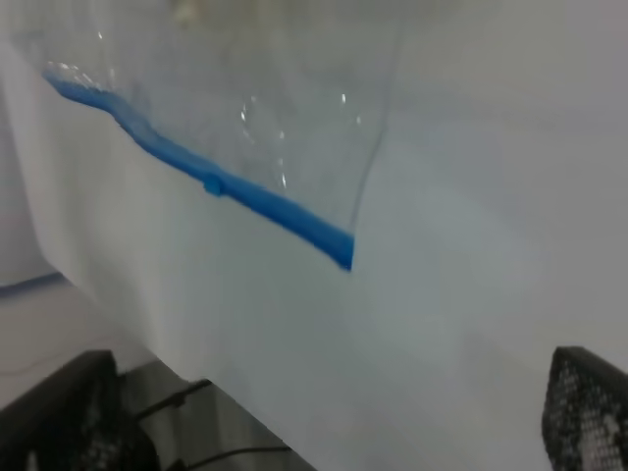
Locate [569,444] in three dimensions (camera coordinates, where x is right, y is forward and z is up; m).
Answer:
(0.048, 0.110, -0.038)

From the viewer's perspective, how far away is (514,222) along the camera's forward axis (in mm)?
218

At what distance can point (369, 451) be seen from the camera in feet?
1.050

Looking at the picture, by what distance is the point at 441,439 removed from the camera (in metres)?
0.275

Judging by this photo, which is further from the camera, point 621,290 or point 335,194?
point 335,194

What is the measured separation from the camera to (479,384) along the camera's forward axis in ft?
0.816

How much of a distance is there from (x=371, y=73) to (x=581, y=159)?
99mm

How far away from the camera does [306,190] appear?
1.019 ft

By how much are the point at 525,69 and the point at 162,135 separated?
11.15 inches

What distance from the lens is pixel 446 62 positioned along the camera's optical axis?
8.87 inches

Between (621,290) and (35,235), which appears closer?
(621,290)

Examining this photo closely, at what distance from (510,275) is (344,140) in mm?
101

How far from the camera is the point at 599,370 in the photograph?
10.3 cm

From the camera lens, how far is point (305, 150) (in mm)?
303

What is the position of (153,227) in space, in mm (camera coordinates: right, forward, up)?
(-126, 472, 10)

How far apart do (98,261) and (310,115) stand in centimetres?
37.9

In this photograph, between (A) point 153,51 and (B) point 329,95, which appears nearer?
(B) point 329,95
